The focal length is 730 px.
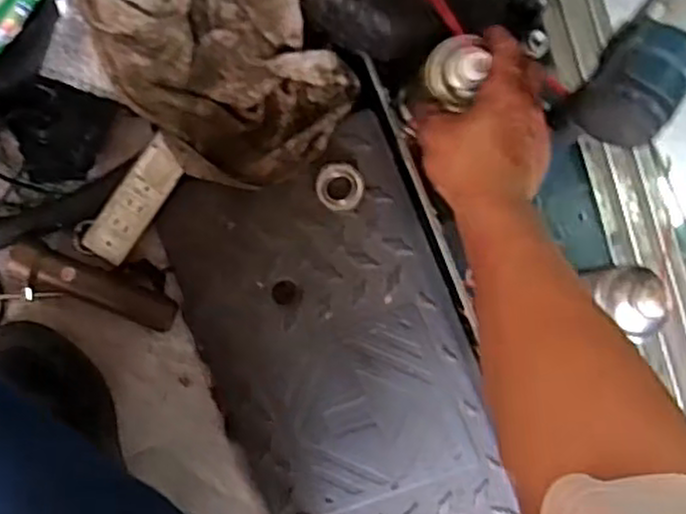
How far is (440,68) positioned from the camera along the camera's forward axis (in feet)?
2.05

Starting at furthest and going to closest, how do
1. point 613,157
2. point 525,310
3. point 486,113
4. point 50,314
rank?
point 613,157
point 50,314
point 486,113
point 525,310

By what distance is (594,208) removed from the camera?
827 mm

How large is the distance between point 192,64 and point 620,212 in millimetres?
473

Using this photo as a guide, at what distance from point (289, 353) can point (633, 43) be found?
423mm

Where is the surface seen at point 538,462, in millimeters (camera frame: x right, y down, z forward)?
(103, 113, 422)

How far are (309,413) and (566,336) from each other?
15.37 inches

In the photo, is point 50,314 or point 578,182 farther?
point 578,182

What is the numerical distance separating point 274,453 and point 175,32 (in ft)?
1.44

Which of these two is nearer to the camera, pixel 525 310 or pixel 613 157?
pixel 525 310

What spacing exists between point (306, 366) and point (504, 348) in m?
0.34

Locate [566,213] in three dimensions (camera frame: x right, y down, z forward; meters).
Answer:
(0.228, -0.046, 0.826)

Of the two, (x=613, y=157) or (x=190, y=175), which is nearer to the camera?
(x=190, y=175)

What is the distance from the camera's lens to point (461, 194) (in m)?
0.54

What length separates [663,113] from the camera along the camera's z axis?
0.53 meters

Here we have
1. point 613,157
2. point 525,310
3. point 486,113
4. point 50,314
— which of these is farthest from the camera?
point 613,157

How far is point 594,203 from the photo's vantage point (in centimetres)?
82.7

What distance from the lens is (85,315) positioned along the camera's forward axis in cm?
74.1

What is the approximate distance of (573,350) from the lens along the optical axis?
42.3cm

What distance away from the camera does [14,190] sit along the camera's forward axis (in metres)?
0.72

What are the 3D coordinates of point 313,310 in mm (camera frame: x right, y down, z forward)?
(-36, 56, 767)

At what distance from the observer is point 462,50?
0.61 metres

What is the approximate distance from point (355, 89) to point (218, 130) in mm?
146
